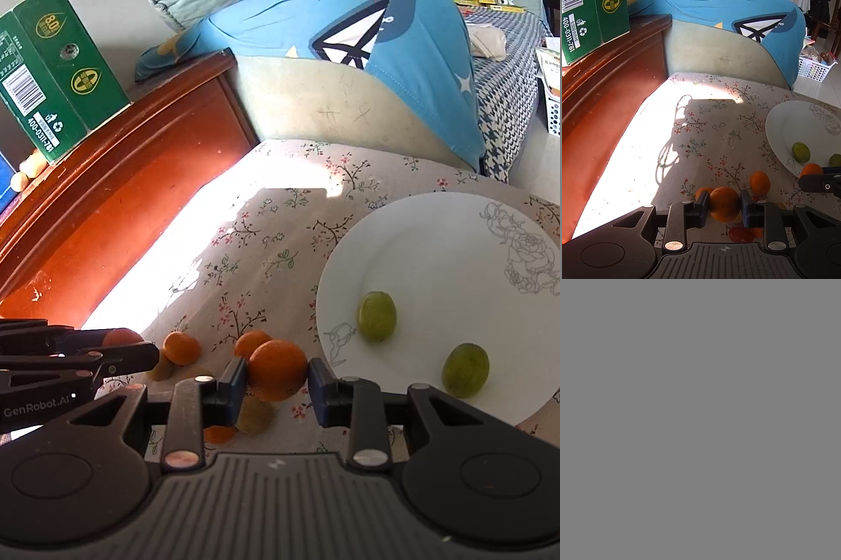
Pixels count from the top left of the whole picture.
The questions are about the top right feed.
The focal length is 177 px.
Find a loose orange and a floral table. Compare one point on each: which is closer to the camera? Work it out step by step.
Loose orange: pixel (760, 182), depth ≈ 22.7 cm
Floral table: pixel (706, 136), depth ≈ 30.0 cm
Depths: 22.7 < 30.0
Closer to the camera: loose orange
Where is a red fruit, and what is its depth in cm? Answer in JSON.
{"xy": [740, 235], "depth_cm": 19.4}
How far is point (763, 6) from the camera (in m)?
0.255
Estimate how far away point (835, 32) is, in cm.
140.9
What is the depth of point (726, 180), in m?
0.254
